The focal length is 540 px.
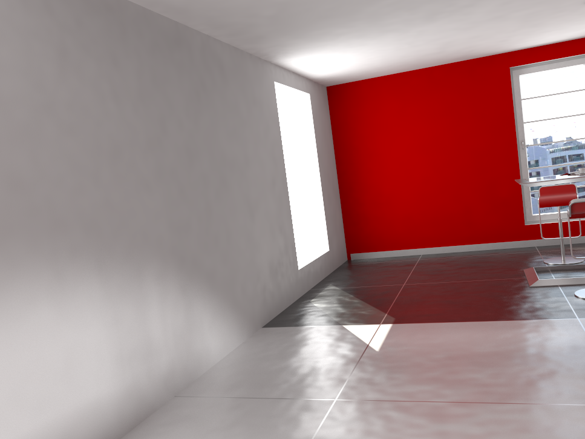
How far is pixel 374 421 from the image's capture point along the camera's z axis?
283 centimetres

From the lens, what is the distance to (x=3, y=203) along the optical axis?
243 cm

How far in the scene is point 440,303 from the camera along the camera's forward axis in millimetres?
4980

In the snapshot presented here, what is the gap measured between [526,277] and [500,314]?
138cm

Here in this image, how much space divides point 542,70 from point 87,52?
6.07 metres

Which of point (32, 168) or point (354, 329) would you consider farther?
point (354, 329)

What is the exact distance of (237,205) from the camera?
15.4 feet

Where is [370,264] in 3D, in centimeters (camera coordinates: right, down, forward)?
(108, 63, 746)

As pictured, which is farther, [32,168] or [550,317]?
[550,317]

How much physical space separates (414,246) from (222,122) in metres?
4.13

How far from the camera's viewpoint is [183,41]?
4.10 m

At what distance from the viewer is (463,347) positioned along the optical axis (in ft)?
12.3

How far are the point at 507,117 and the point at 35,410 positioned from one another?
21.6 ft

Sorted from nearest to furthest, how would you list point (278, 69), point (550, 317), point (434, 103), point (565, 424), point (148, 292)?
point (565, 424) → point (148, 292) → point (550, 317) → point (278, 69) → point (434, 103)

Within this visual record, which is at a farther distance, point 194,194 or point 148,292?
point 194,194

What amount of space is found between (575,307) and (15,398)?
403 centimetres

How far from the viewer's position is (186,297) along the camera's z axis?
3.78 meters

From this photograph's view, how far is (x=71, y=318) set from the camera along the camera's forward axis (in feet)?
9.01

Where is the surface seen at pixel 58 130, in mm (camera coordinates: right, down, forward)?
(-1218, -463, 2786)

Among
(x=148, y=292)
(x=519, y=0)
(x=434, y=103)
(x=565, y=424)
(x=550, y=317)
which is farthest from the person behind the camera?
(x=434, y=103)

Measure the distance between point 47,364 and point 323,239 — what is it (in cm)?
498

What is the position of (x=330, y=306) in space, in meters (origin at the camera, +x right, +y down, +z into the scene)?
(0.38, 0.88, 5.40)

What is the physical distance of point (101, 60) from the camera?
3.17m
